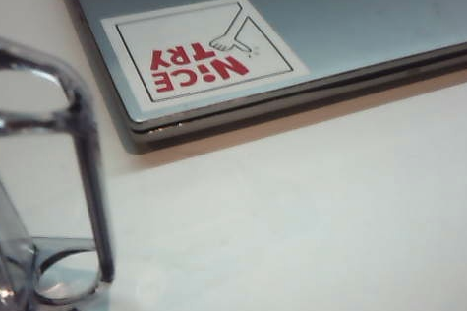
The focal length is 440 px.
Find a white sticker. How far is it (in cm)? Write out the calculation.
Pixel: (183, 55)
Edge pixels: (120, 65), (281, 39)
Size in pixels = √((281 - 120)² + (65 - 39)²) = 163 px
Physical size ≈ 9.0 cm
Depth = focal length · physical size / size in pixels = 440 · 9.0 / 163 = 24.3 cm
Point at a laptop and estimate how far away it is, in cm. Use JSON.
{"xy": [204, 49], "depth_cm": 24.2}
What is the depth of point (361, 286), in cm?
17.4
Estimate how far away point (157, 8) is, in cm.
26.8
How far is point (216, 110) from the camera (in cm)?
21.6
